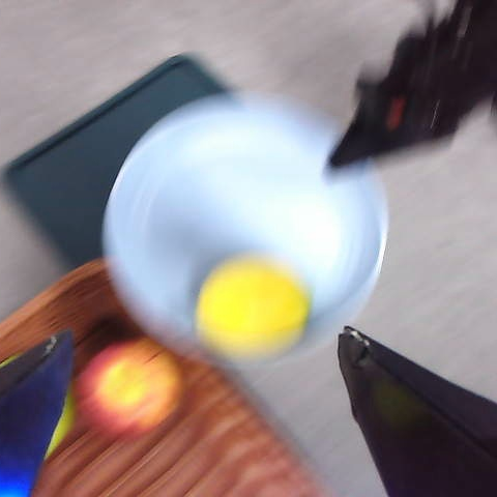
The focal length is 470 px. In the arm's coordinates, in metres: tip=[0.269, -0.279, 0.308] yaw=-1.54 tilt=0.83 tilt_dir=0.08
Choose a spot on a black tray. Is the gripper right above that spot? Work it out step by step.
Black tray: at (60, 180)
Where the gripper would land: (226, 436)
Gap right in the picture ≈ -0.174 m
Gap up in the picture ≈ 0.261 m
Picture right, in the arm's axes = (cos(yaw), sin(yaw)) = (cos(-1.54), sin(-1.54)) = (0.031, -1.000)
Picture up, in the arm's axes = (-sin(yaw), cos(yaw)) = (1.000, 0.031)
Move = gap right × picture right + gap up × picture up = -0.174 × (0.031, -1.000) + 0.261 × (1.000, 0.031) = (0.256, 0.182) m
New position = tip + move = (0.269, -0.279) + (0.256, 0.182) = (0.525, -0.097) m
Distance to move = √(0.256² + 0.182²) = 0.314 m
Lined up (within 0.02 m)? 0.314 ≥ 0.02, so no
